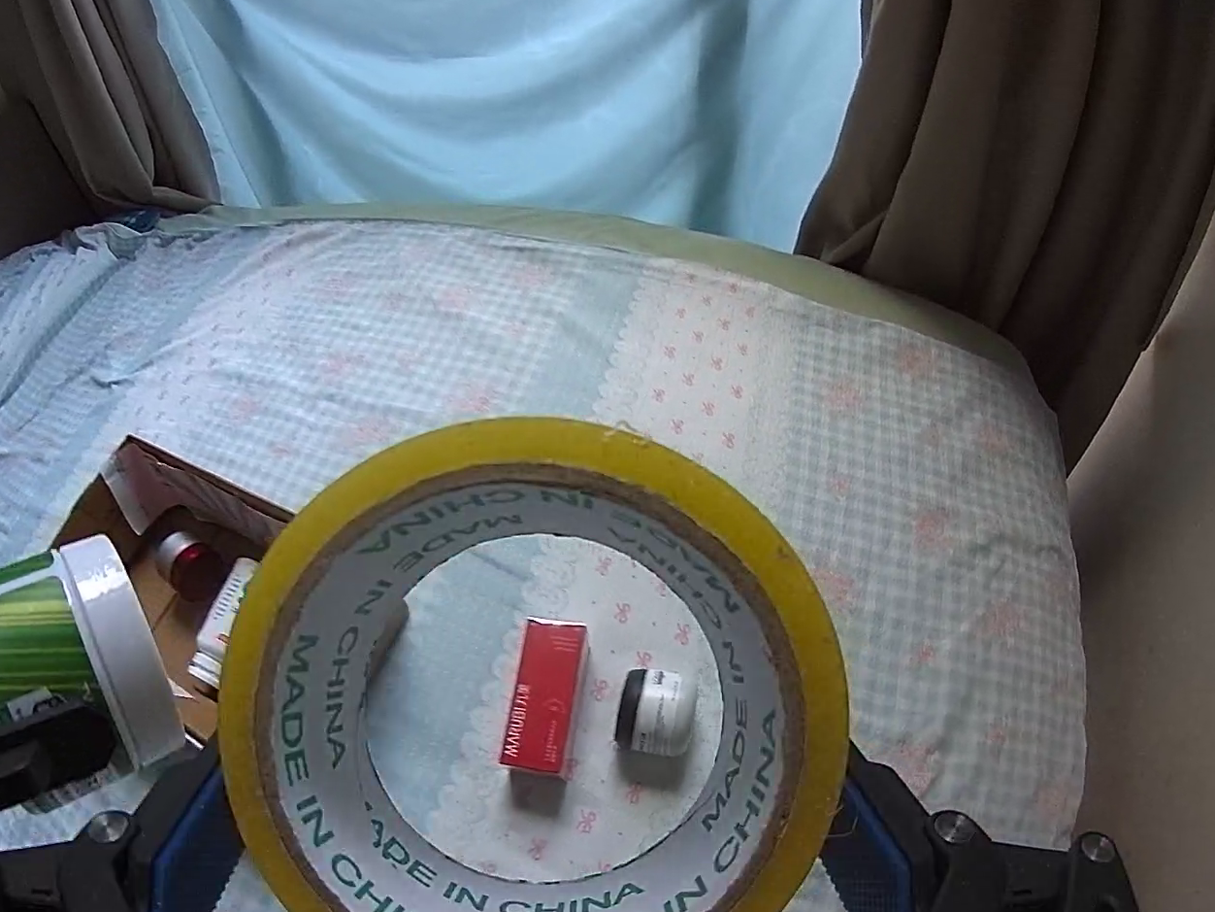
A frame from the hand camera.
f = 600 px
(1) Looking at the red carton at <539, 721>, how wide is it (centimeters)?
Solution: 4.0 centimeters
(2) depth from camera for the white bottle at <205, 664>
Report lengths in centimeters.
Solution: 40.2 centimeters
